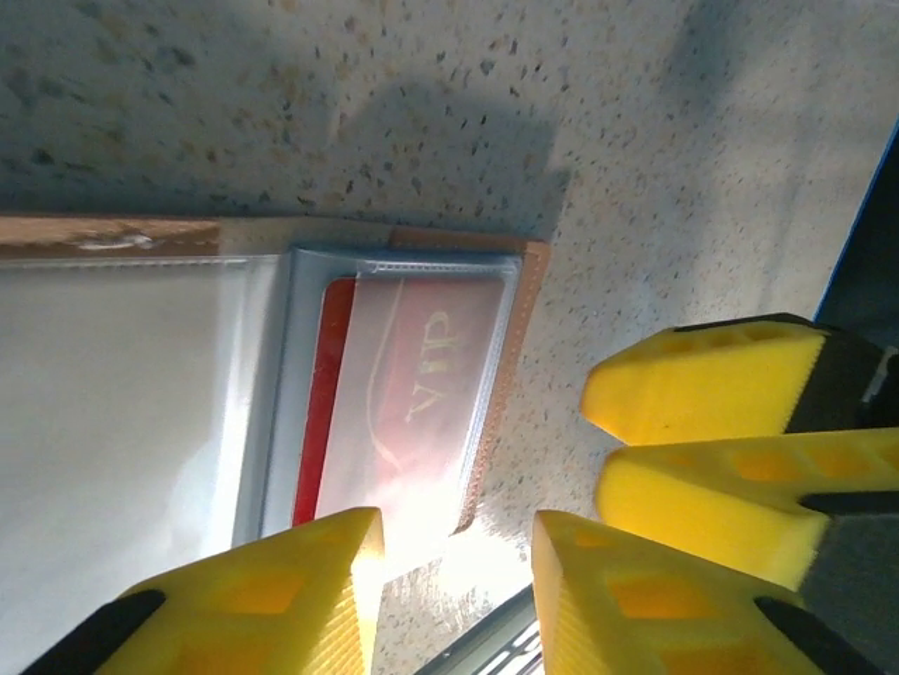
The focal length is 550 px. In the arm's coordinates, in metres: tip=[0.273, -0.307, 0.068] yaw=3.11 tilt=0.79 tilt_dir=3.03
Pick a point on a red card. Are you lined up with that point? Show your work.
Red card: pixel (422, 401)
Spot straight below the gripper: (324, 428)
Gap right in the image ≈ 0.028 m
Gap up in the image ≈ -0.007 m (measured in the arm's xy plane; from this camera angle, the point appears above the landing spot)
Image right, in the arm's axes = (cos(yaw), sin(yaw)) = (cos(3.11), sin(3.11)) = (-1.000, 0.032)
Image up, in the arm's axes = (-sin(yaw), cos(yaw)) = (-0.032, -1.000)
Move = gap right * image right + gap up * image up = 0.028 * (-1.000, 0.032) + (-0.007) * (-0.032, -1.000) = (-0.028, 0.008) m
Goal = tip + move = (0.273, -0.307) + (-0.028, 0.008) = (0.245, -0.299) m
Distance to move = sqrt((-0.028)^2 + 0.008^2) = 0.029 m
Lined up (within 0.02 m)? 0.029 >= 0.02, so no
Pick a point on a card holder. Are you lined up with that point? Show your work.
Card holder: pixel (512, 352)
Spot straight below the gripper: (324, 428)
Gap right in the image ≈ 0.069 m
Gap up in the image ≈ -0.014 m (measured in the arm's xy plane; from this camera angle, the point appears above the landing spot)
Image right, in the arm's axes = (cos(yaw), sin(yaw)) = (cos(3.11), sin(3.11)) = (-1.000, 0.032)
Image up, in the arm's axes = (-sin(yaw), cos(yaw)) = (-0.032, -1.000)
Move = gap right * image right + gap up * image up = 0.069 * (-1.000, 0.032) + (-0.014) * (-0.032, -1.000) = (-0.069, 0.016) m
Goal = tip + move = (0.273, -0.307) + (-0.069, 0.016) = (0.204, -0.291) m
Distance to move = sqrt((-0.069)^2 + 0.016^2) = 0.071 m
Lined up (within 0.02 m)? 0.071 >= 0.02, so no
